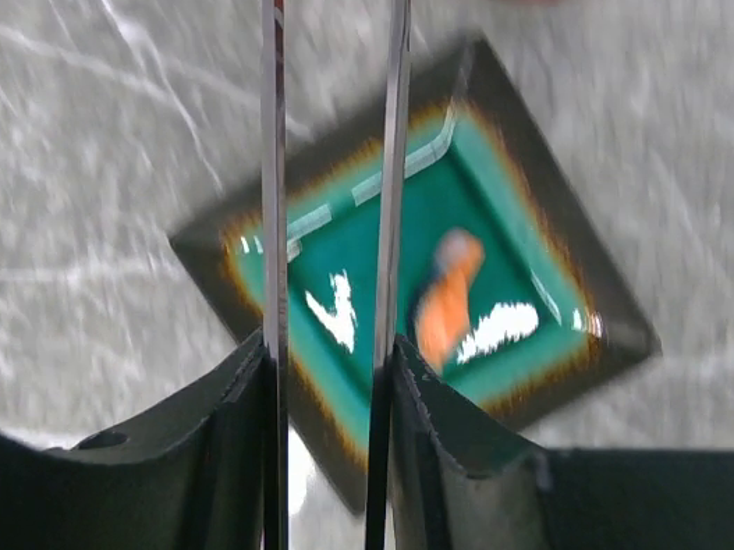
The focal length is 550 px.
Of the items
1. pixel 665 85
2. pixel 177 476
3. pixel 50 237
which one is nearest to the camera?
pixel 177 476

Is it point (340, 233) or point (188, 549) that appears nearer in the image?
point (188, 549)

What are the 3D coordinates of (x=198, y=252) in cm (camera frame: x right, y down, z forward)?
(-9.6, -1.3, 30.9)

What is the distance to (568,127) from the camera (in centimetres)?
31.7

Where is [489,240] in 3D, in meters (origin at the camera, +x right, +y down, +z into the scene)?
(0.070, -0.020, 0.314)

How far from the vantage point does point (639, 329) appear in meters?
0.304

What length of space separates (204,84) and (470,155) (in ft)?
0.534

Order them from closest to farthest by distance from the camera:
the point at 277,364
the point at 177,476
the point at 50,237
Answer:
the point at 177,476 < the point at 277,364 < the point at 50,237

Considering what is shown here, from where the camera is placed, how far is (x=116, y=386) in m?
0.347

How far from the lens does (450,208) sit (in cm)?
31.4

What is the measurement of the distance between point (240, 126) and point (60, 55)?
119 millimetres

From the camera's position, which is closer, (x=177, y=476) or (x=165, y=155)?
(x=177, y=476)

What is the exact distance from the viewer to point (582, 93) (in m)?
0.315

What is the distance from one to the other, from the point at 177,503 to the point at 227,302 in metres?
0.274

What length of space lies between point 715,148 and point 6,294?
0.442 metres

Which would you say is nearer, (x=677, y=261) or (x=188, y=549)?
(x=188, y=549)

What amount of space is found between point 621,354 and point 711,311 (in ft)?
0.226

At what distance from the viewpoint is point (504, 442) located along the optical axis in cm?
7.3

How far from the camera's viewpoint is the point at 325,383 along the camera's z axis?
0.325 meters

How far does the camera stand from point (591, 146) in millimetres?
318

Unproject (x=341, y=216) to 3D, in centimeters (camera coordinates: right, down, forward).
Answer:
(-1.5, -3.4, 31.7)

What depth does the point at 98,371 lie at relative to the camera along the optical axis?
0.346 m

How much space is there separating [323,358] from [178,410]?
238 mm
